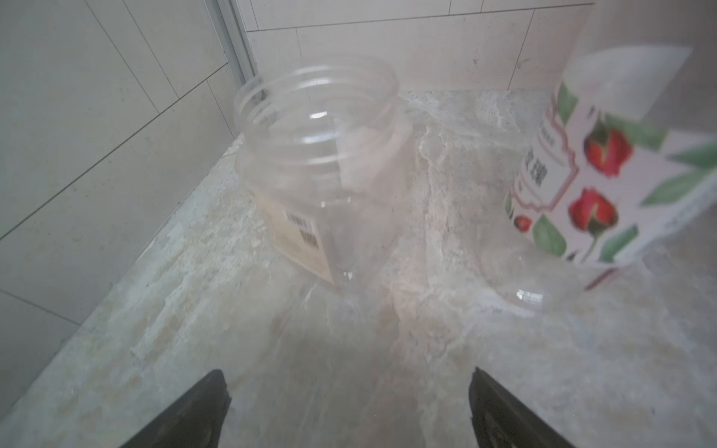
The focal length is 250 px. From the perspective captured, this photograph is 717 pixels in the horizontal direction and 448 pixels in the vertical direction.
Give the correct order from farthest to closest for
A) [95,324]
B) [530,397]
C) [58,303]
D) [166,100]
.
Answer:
[166,100], [58,303], [95,324], [530,397]

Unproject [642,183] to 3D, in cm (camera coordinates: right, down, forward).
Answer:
(9.9, -1.6, 8.4)

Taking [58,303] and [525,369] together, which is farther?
[58,303]

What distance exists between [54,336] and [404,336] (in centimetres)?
27.6

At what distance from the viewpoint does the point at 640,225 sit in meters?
0.094

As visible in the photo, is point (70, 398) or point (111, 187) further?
point (111, 187)

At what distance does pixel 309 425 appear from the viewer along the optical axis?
0.131m

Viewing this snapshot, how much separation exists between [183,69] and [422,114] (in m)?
0.296

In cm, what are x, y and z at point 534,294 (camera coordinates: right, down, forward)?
(11.7, 3.5, 15.8)

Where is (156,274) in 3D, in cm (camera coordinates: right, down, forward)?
(-15.8, 3.0, 20.6)

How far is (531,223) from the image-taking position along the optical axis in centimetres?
12.2

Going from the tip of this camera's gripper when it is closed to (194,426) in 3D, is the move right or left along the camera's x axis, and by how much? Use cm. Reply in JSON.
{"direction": "left", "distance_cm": 4.5}

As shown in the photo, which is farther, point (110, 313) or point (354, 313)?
point (110, 313)

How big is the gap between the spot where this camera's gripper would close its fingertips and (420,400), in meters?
0.061

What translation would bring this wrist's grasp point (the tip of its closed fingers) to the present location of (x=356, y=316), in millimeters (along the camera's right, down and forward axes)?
(5, -1, 68)

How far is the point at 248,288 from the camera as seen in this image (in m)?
0.187

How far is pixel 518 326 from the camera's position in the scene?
149 mm

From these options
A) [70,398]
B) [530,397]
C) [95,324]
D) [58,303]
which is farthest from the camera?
[58,303]

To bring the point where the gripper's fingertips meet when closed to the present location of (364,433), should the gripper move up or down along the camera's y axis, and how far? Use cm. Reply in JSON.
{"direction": "down", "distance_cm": 4.3}

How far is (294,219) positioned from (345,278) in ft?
0.188

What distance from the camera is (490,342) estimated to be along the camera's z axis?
0.475 feet

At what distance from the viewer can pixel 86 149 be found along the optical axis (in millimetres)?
214

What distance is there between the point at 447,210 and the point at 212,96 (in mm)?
341

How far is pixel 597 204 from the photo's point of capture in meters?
0.096

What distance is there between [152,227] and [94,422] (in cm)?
18.4

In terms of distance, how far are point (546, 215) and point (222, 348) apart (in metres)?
0.193

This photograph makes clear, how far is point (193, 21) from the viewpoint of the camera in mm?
311
